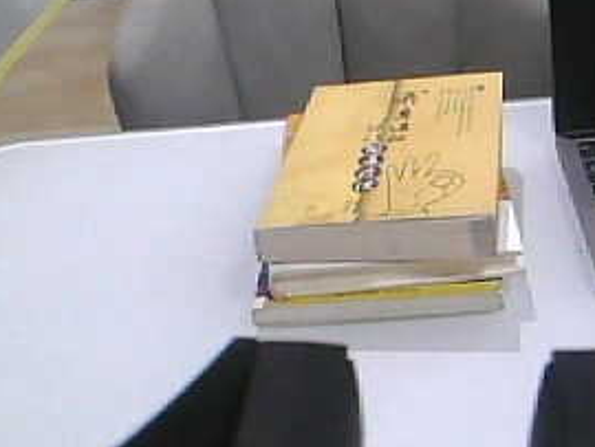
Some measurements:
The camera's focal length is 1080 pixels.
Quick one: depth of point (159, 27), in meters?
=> 1.081 m
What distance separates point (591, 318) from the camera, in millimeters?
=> 632 mm
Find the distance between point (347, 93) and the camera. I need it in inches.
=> 31.6 in
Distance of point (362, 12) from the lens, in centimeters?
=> 116.7 cm
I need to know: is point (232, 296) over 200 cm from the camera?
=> no
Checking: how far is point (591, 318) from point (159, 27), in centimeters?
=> 59.9 cm
